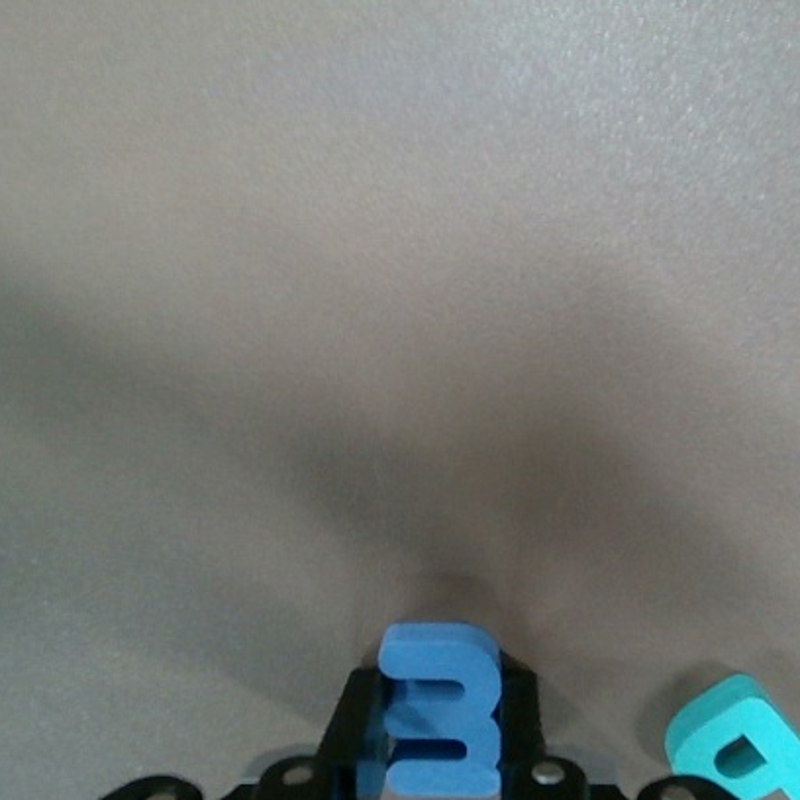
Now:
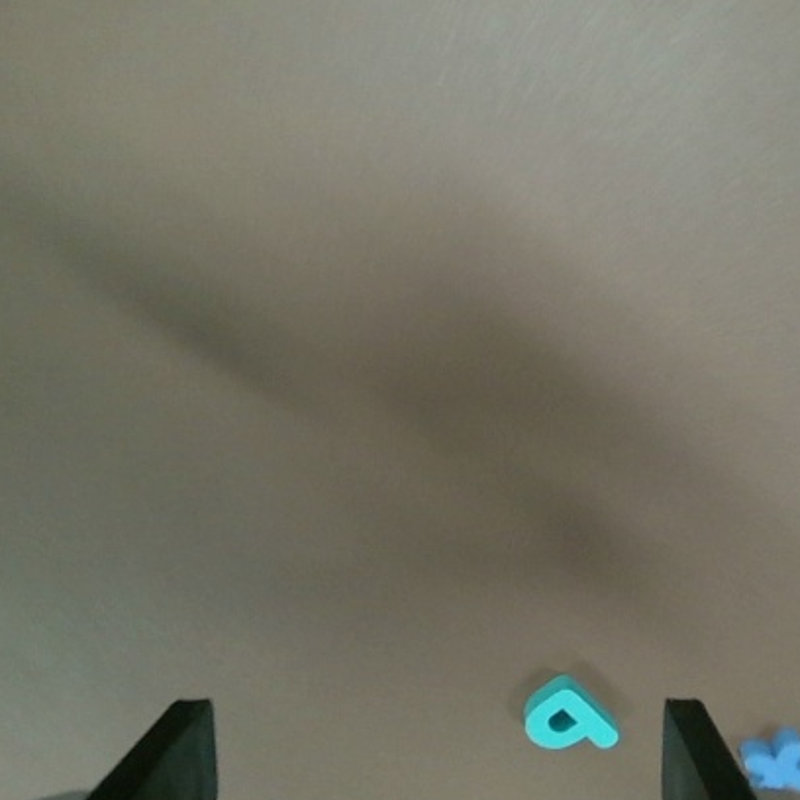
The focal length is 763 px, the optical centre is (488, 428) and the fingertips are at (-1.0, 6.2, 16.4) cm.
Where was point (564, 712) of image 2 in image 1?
[744, 741]
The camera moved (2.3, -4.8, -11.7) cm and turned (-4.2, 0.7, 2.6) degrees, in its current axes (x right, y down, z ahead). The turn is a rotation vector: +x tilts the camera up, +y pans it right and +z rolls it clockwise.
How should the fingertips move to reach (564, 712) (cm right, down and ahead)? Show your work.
Same point in image 1: (744, 741)
Lens distortion: small
Without the rotation = (744, 741) rotated by (4.2, -0.7, -2.6) degrees = (739, 665)
Disparity in x = 739 − 564 = 175 px
Pixels from centre = 739 − 488 = 251 px
Depth = (focal length × move right − pixels from centre × move ahead) ÷ disparity = (763 × 2.3 − 251 × (-11.7)) ÷ 175 = (1754.9 − (-2936.7)) ÷ 175 = 4691.6 ÷ 175 = 26.8 cm
Right of the camera = (x − centre x) × depth ÷ focal length = (564 − 488) × 26.8 ÷ 763 = 2.7 cm
Down from the camera = (y − centre y) × depth ÷ focal length = (712 − 428) × 26.8 ÷ 763 = 10.0 cm
Offset = (right, down, depth) − fingertips = (2.7, 10.0, 26.8) − (-1.0, 6.2, 16.4) = (3.7, 3.8, 10.4) cm
Between the fingers? no
